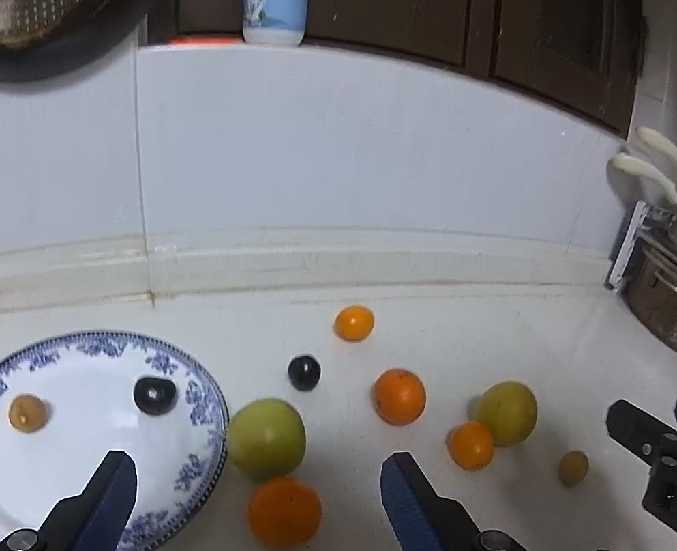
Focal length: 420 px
**Question:** Let me know the depth of the surface at (80, 175). Use cm. Digits only.
**Answer:** 32.8

**Question:** What depth would a depth sensor at the camera report for the surface at (438, 263)? Use cm. Digits only.
**Answer:** 49.5

**Question:** What's the depth to the surface at (204, 328)? Use cm. Digits only.
**Answer:** 36.3

